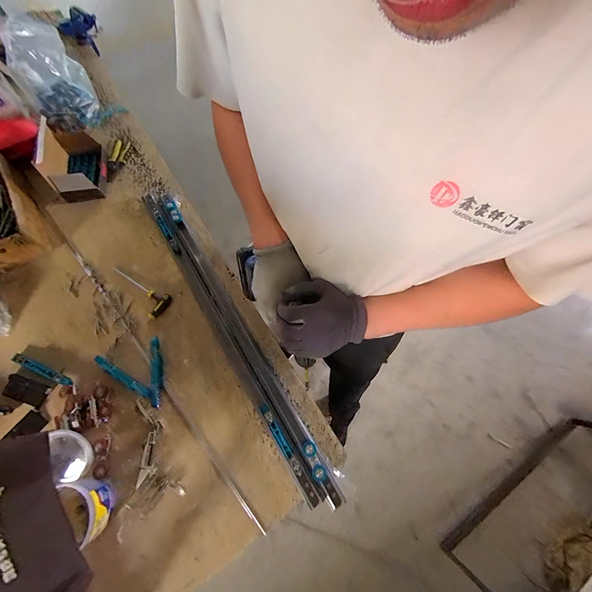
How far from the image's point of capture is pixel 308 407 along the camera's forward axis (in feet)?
2.165

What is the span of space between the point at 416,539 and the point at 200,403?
1357 mm

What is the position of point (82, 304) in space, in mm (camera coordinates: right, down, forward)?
(-568, 22, 738)

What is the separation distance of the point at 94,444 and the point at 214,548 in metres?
0.338

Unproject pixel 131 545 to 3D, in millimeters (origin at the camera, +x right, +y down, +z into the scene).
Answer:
(-339, 514, 571)

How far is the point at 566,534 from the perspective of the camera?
52.64 inches

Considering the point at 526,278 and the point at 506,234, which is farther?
the point at 526,278

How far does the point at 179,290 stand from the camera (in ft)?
2.460

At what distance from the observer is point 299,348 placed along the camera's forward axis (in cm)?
37.4

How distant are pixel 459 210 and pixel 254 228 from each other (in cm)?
28.8

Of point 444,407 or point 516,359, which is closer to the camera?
point 444,407

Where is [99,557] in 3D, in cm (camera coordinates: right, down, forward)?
(-38.4, 51.0, 54.2)

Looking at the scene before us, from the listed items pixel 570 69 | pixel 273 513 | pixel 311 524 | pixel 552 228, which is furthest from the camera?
pixel 311 524

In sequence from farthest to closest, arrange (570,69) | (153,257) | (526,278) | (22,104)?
(22,104)
(153,257)
(526,278)
(570,69)

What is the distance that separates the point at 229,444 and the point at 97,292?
52.5 cm

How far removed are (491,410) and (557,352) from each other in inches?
28.24

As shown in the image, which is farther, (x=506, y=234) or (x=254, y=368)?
(x=254, y=368)

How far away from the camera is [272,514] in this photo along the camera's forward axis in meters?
0.585

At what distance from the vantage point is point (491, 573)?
4.172 ft

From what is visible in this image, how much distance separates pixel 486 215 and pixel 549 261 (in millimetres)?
140

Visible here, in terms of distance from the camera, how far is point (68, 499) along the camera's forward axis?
540 millimetres

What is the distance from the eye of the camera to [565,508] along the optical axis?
142.0cm

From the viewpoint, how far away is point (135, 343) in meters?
0.698
